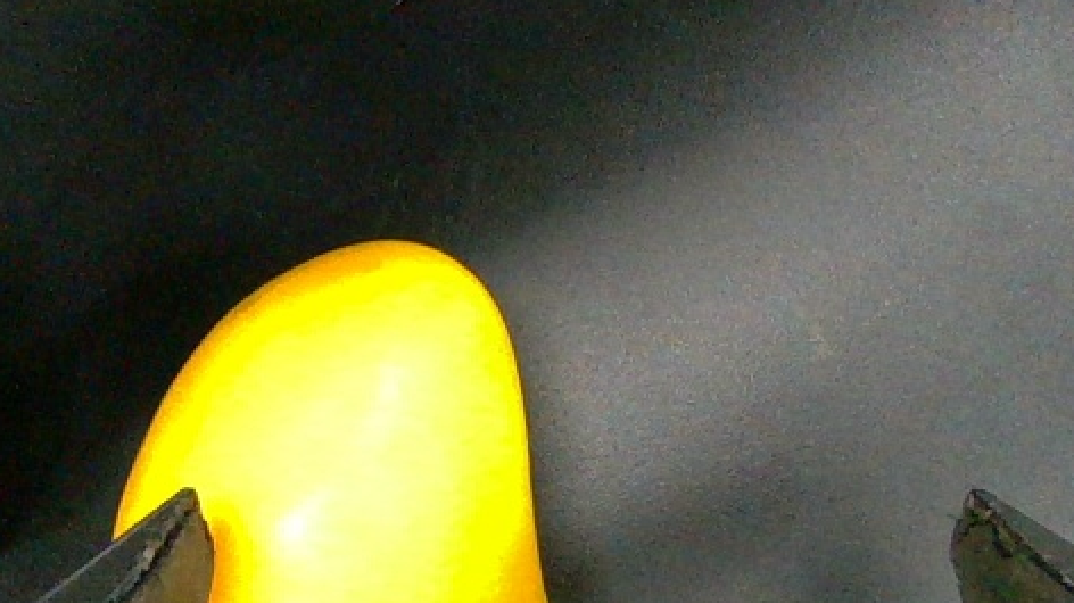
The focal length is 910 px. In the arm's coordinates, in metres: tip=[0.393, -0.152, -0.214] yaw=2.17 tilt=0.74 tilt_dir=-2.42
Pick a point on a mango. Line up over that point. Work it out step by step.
Mango: pixel (362, 554)
Spot straight below the gripper: (568, 511)
Error right in the image ≈ -0.023 m
Error up in the image ≈ -0.005 m
Image right, in the arm's axes = (cos(yaw), sin(yaw)) = (cos(2.17), sin(2.17)) = (-0.564, 0.826)
Image up, in the arm's axes = (-sin(yaw), cos(yaw)) = (-0.826, -0.564)
Move = error right · image right + error up · image up = -0.023 · (-0.564, 0.826) + (-0.005) · (-0.826, -0.564) = (0.017, -0.016) m
New position = tip + move = (0.393, -0.152) + (0.017, -0.016) = (0.410, -0.168) m
Distance to move = √(0.017² + (-0.016)²) = 0.023 m
Already lined up (within 0.02 m)? 0.023 ≥ 0.02, so no
